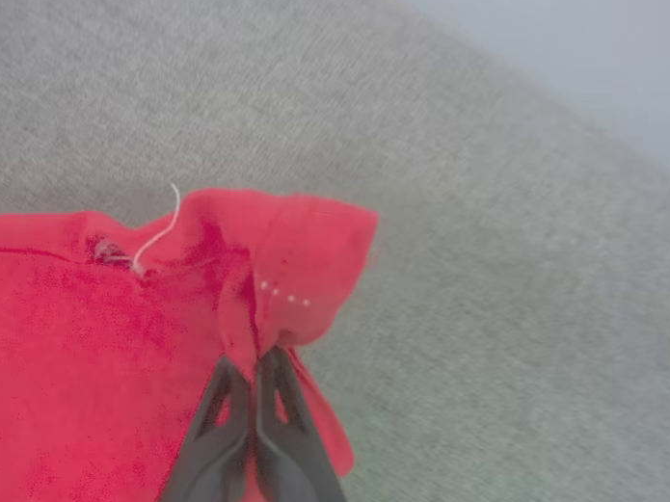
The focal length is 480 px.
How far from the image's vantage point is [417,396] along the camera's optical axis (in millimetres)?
189

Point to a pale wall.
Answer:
(638, 40)

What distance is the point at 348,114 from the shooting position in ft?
0.662

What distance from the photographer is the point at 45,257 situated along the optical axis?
0.495 ft

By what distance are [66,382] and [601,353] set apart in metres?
0.203

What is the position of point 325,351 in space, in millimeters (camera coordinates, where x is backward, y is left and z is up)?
(-184, 4, -39)

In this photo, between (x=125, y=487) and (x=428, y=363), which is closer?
(x=125, y=487)

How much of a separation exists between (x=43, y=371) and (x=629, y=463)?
8.78 inches

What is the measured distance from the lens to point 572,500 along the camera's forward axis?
195 millimetres

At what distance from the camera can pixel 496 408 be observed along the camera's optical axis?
0.194 m

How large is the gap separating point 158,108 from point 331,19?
0.082 m

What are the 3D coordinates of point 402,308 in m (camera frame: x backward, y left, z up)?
(-0.193, -0.025, -0.023)

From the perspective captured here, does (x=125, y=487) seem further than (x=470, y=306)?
No

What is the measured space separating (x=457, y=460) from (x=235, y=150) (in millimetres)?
148

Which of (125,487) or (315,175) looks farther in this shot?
(315,175)

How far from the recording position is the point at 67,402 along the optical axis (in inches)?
5.70

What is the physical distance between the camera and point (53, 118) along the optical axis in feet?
0.587

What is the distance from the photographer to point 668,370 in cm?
21.1
